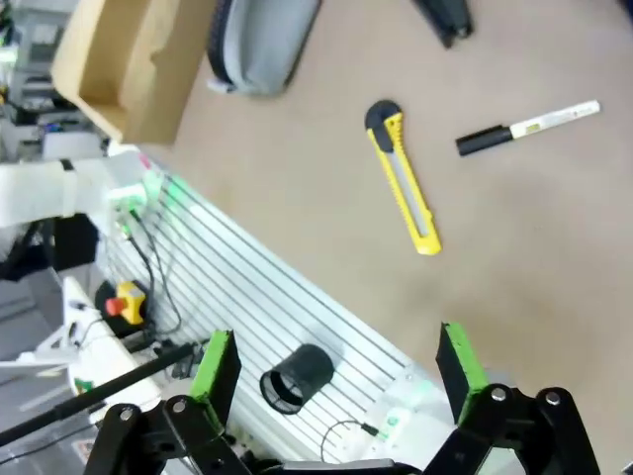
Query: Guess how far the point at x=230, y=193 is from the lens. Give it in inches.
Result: 16.8 in
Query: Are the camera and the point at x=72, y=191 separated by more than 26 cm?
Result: yes
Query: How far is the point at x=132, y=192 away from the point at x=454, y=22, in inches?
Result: 26.8 in
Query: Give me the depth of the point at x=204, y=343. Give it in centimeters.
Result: 71.2 cm
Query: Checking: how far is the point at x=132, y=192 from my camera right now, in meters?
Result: 0.692 m
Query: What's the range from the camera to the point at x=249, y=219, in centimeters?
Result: 42.1 cm
